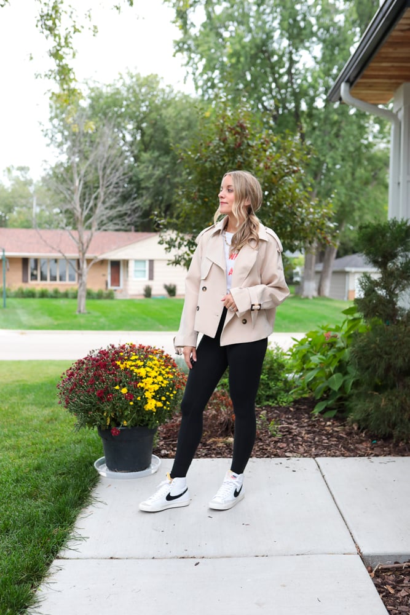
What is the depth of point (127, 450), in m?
3.689
